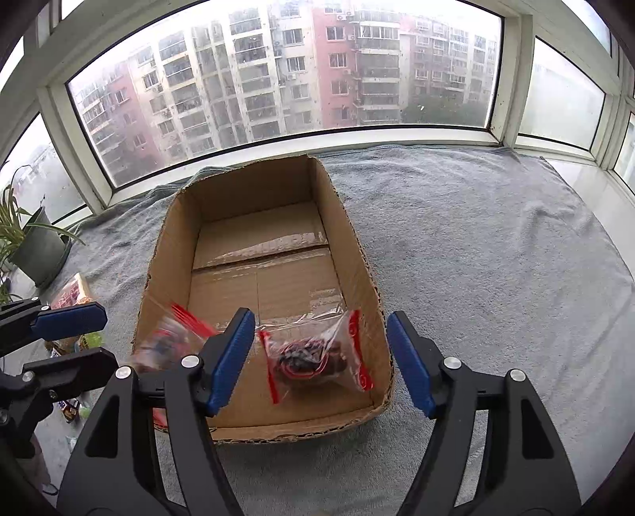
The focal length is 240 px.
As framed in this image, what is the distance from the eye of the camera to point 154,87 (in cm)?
26.3

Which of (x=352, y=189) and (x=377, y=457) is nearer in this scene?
(x=377, y=457)

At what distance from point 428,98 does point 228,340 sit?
0.475 m

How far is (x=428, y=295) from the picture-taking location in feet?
0.667

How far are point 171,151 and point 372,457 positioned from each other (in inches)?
19.88

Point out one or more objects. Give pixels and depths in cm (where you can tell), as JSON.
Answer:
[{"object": "blurred packet", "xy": [171, 341]}, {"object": "box", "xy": [357, 246], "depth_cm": 16.8}]

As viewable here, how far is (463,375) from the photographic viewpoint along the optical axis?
0.063 meters

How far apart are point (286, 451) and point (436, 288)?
0.613 feet

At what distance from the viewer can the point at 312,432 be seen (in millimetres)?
93

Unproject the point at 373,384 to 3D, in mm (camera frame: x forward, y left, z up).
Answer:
(141, -36, -88)

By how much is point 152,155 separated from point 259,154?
21.4cm

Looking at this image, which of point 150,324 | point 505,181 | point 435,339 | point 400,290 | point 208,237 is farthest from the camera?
point 505,181

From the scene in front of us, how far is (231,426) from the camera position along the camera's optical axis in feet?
0.466

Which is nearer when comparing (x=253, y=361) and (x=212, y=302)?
(x=253, y=361)

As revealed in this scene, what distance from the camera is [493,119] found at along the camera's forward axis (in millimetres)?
369

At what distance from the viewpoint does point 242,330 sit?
95 millimetres

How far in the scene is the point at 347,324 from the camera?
170mm

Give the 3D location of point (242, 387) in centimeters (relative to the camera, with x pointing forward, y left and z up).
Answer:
(16.1, 5.9, -10.5)
